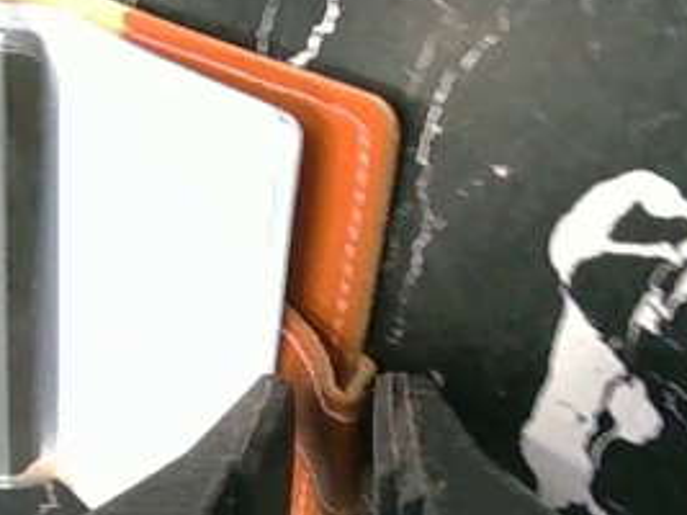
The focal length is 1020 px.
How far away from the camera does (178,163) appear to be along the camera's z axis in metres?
0.157

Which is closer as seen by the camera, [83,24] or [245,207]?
[245,207]

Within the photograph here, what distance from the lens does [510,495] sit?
94mm

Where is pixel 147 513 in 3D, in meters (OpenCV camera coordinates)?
(-0.018, 0.023, 0.092)

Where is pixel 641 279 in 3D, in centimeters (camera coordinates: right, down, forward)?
(3.7, 0.3, 12.5)

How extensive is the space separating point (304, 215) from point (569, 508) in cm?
5.6

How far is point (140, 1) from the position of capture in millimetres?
174

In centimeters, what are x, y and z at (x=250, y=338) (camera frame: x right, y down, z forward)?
(-1.4, 1.2, 15.6)

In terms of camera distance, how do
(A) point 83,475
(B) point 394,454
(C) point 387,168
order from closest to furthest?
(B) point 394,454 < (C) point 387,168 < (A) point 83,475

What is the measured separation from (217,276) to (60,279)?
0.139 feet

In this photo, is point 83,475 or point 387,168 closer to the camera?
point 387,168

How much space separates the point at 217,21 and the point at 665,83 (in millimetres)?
76

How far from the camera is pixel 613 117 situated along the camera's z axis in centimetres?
12.3

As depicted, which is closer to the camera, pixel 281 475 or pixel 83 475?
pixel 281 475

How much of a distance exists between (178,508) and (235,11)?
9.1 cm

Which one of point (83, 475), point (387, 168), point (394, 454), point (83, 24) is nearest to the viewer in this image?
point (394, 454)

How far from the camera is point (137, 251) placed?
0.552ft

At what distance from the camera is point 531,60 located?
0.422ft

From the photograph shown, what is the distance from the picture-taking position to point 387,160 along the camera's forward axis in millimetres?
144

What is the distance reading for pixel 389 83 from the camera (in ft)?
0.473

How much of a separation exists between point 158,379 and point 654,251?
90 millimetres

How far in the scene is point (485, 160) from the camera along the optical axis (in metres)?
0.136

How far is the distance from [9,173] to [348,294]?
68 millimetres
